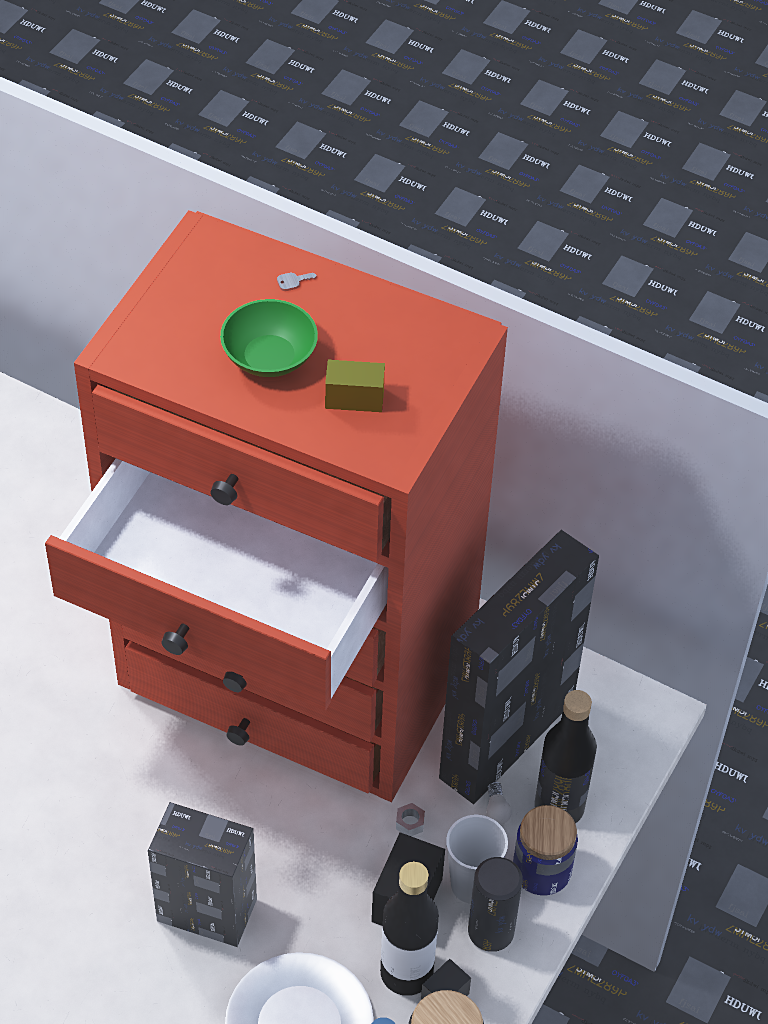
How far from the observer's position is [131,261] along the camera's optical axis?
279.1cm

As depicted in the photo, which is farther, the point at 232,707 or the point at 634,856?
the point at 634,856

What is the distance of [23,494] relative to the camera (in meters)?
2.843

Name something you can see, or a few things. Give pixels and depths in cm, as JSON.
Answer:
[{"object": "bowl", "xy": [269, 337], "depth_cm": 221.2}, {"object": "nut", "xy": [413, 812], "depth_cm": 256.2}]

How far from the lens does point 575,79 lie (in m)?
4.706

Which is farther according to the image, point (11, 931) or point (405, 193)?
point (405, 193)

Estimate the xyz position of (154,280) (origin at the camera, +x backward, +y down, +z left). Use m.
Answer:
(-2.261, -0.240, 0.238)

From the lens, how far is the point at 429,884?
2.433 m

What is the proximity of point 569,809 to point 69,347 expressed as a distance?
99.3 cm

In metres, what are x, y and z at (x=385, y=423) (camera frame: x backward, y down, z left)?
(-2.153, -0.087, -0.001)

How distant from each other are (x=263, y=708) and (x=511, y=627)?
337mm

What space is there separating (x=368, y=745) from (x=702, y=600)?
0.480 metres

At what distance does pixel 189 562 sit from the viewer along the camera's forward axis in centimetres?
232.9

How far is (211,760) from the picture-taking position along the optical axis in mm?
2609

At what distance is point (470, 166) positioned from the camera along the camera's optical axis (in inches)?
178.64

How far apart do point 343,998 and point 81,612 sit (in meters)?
0.618

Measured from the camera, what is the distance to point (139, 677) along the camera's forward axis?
2.605 meters

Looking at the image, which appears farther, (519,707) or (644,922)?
(644,922)
